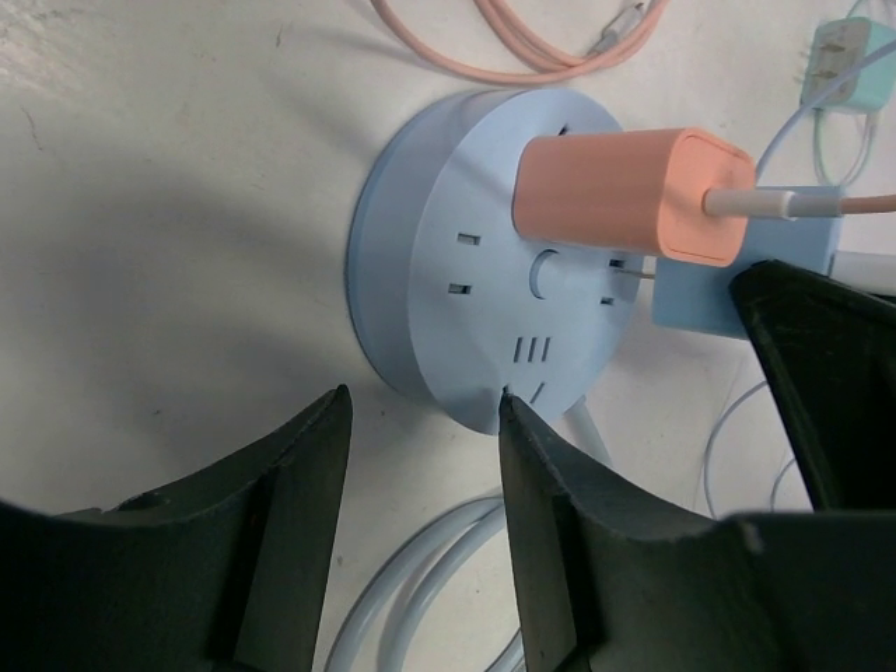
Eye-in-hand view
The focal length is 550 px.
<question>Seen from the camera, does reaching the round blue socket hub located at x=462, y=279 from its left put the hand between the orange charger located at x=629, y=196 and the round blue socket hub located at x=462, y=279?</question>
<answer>no</answer>
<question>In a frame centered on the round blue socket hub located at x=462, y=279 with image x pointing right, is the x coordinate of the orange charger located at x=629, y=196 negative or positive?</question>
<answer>positive</answer>
